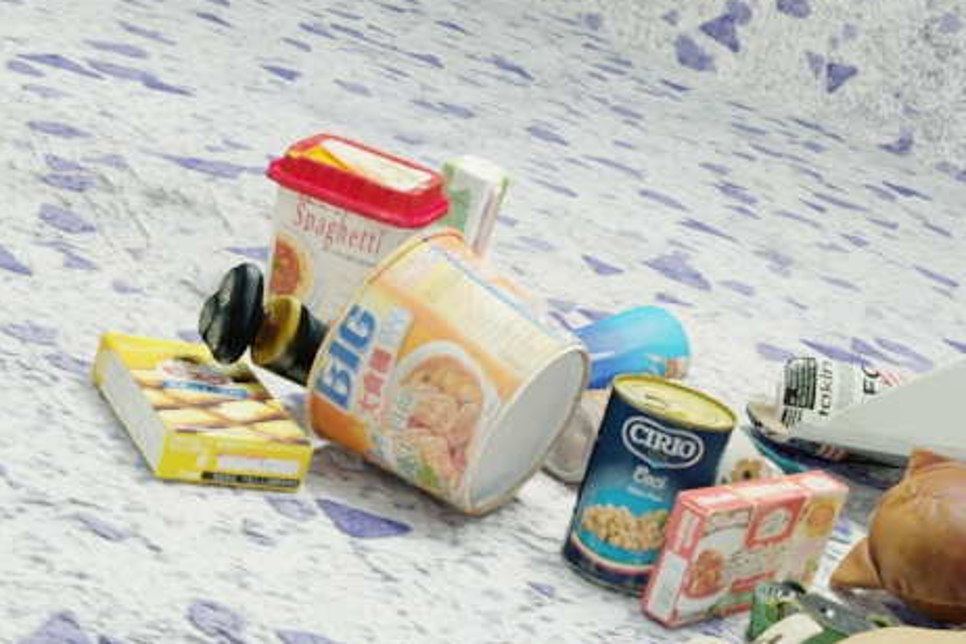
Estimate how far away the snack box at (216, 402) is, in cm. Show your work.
Endpoints: (107, 404), (307, 431)
True size: about 11.6 cm
Apparent size = sqrt((307 - 107)^2 + (431 - 404)^2) = 202 px
Focal length: about 1920 px
Depth = focal length * true size / apparent size = 1920 * 11.6 / 202 = 110.3 cm
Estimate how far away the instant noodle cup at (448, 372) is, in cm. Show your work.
Endpoints: (346, 307), (560, 432)
True size: about 14.7 cm
Apparent size = sqrt((560 - 346)^2 + (432 - 307)^2) = 248 px
Depth = focal length * true size / apparent size = 1920 * 14.7 / 248 = 113.8 cm
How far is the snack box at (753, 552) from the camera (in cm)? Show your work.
Endpoints: (644, 613), (845, 485)
True size: about 14.0 cm
Apparent size = sqrt((845 - 644)^2 + (613 - 485)^2) = 238 px
Depth = focal length * true size / apparent size = 1920 * 14.0 / 238 = 112.9 cm
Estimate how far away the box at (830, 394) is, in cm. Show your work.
Endpoints: (756, 423), (902, 376)
True size: about 11.8 cm
Apparent size = sqrt((902 - 756)^2 + (423 - 376)^2) = 153 px
Depth = focal length * true size / apparent size = 1920 * 11.8 / 153 = 148.1 cm
